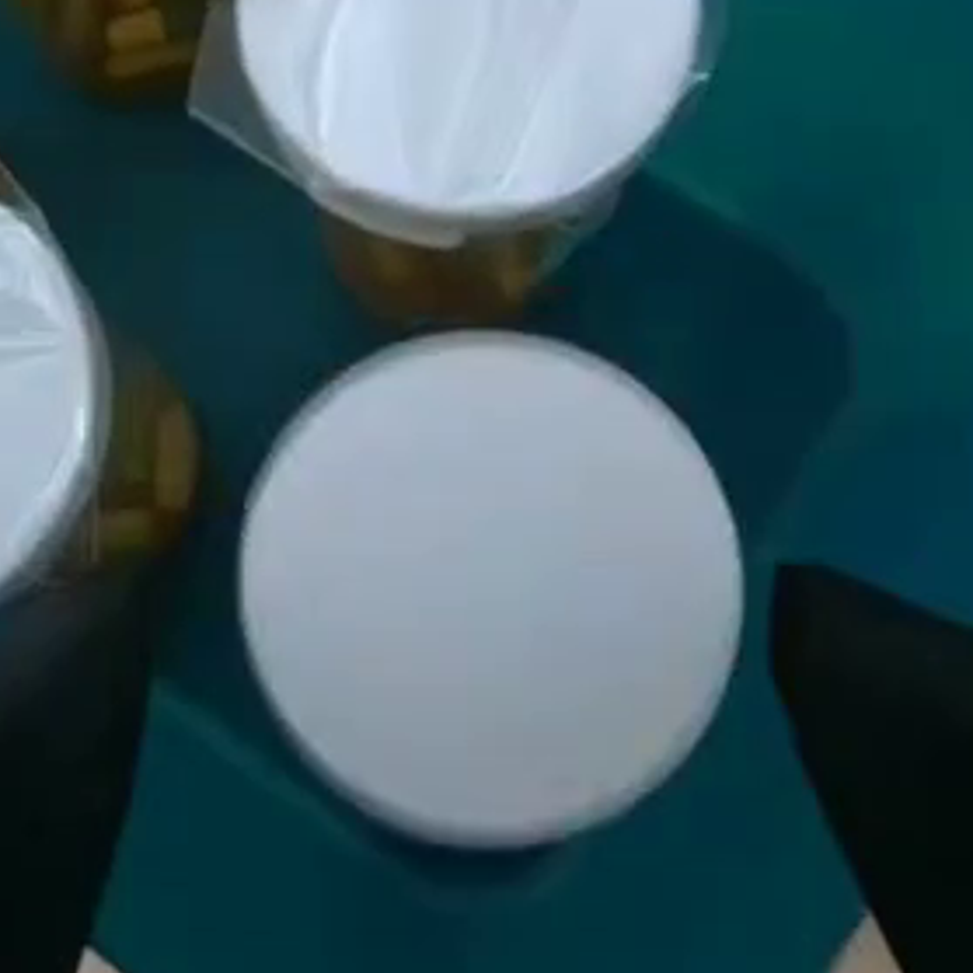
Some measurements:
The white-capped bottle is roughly 4.3 cm across.
